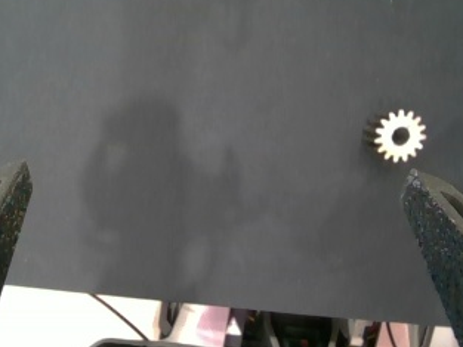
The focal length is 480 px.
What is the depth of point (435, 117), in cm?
40.9
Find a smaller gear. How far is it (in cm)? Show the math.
Location: (395, 136)
Endpoints: (379, 154), (413, 113)
Span in the image = sqrt((413 - 379)^2 + (154 - 113)^2) = 53 px
True span: about 4.1 cm
Distance from the camera = focal length * true span / span in the image = 480 * 4.1 / 53 = 37.1 cm
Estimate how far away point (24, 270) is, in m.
0.424
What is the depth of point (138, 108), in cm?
39.8
